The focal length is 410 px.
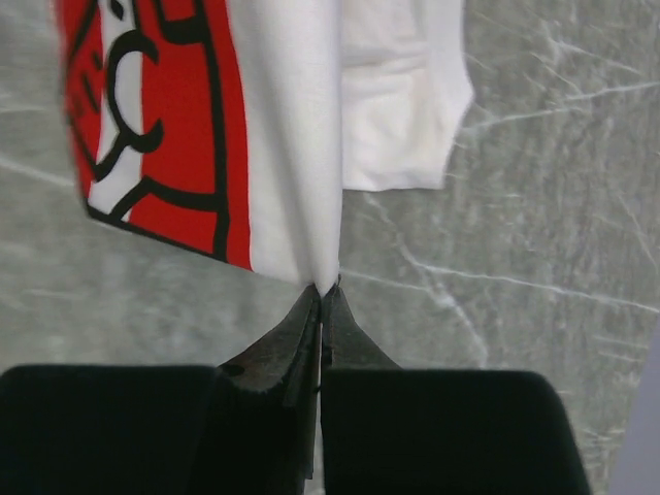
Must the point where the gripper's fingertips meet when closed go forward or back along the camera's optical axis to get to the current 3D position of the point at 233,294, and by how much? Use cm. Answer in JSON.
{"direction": "forward", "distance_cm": 15.2}

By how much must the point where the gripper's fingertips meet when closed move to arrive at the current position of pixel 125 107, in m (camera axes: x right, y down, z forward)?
(-0.078, -0.072, 0.008)

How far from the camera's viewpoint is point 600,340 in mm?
429

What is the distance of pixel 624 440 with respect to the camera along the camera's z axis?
49.2 cm

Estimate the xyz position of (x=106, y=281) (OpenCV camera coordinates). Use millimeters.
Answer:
(-157, 24, 273)

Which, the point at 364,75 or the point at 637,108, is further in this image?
the point at 637,108

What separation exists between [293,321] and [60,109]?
0.223m

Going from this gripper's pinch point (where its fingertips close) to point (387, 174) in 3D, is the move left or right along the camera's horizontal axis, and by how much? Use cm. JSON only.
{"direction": "right", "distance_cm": 4.2}

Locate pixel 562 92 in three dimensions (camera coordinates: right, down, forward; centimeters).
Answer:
(18.3, -12.5, 32.8)

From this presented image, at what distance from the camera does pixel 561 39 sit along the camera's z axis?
31.4 centimetres

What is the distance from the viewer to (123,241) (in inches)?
10.59

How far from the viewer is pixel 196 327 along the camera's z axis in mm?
300

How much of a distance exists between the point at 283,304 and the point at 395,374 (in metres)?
0.287

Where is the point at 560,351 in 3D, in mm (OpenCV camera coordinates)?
(230, 109, 416)

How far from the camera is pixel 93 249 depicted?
0.869 ft

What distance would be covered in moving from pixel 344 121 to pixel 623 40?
0.812 feet

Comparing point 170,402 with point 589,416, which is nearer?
point 170,402

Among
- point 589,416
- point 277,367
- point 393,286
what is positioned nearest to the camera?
point 277,367

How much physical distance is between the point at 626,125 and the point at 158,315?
421 millimetres

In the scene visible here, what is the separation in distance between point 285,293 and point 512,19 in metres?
0.267

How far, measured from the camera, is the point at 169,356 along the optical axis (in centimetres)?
30.1

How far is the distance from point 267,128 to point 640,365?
52.6 cm

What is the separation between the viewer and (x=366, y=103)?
0.287 meters

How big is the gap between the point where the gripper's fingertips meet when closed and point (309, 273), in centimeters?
1.2

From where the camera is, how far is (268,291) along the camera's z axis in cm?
30.8

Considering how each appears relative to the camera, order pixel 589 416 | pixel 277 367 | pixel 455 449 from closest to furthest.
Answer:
pixel 455 449
pixel 277 367
pixel 589 416

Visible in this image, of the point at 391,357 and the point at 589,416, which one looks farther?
the point at 589,416
